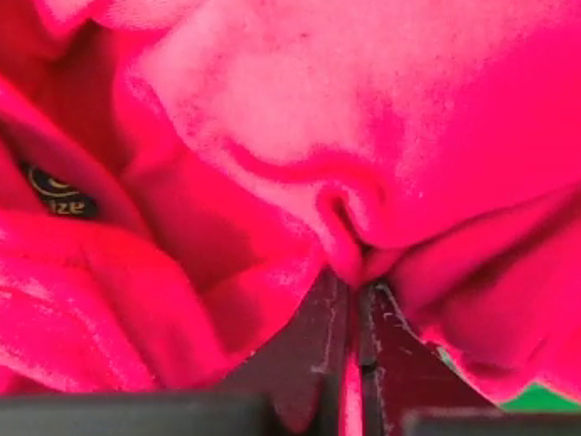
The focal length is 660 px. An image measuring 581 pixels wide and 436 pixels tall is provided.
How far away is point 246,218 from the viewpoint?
138 mm

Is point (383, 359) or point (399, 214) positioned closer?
point (383, 359)

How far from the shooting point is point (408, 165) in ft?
0.362

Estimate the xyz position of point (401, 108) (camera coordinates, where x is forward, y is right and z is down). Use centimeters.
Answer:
(10.8, 1.9, -1.8)

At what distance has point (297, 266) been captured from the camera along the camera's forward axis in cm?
13.5

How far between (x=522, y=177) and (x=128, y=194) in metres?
0.080

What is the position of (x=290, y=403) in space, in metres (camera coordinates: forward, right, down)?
(0.079, 0.000, 0.022)

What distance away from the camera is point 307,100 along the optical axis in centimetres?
11.4

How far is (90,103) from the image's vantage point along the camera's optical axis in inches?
5.51

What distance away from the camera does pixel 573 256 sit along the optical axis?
115 mm

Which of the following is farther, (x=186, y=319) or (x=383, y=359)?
(x=186, y=319)

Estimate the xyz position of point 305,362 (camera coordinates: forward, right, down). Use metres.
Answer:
(0.094, 0.002, 0.020)

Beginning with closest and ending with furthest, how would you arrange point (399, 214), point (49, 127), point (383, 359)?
point (383, 359) < point (399, 214) < point (49, 127)

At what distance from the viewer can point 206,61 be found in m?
0.118

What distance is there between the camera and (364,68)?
0.108m

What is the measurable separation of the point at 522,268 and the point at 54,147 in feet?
0.313

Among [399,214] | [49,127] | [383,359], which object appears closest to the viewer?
[383,359]

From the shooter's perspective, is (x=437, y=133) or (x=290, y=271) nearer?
(x=437, y=133)

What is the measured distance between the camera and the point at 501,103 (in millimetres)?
104

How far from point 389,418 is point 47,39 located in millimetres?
103

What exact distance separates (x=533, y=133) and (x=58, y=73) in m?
0.094

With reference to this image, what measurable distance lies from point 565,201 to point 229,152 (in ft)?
0.206

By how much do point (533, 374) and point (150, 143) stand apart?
89 mm
